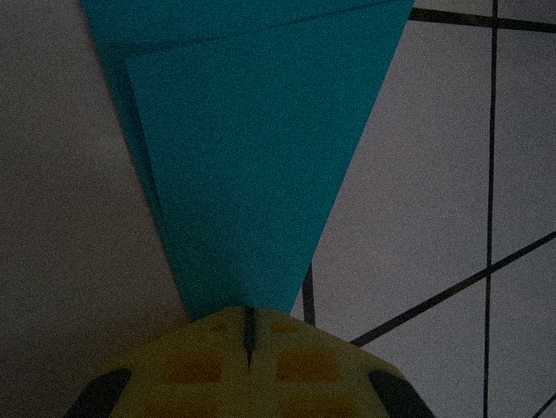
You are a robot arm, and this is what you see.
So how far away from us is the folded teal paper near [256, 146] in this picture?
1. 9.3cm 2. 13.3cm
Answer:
1. 9.3cm
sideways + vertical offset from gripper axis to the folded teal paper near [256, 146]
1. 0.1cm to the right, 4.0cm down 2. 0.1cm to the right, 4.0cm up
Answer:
2. 0.1cm to the right, 4.0cm up
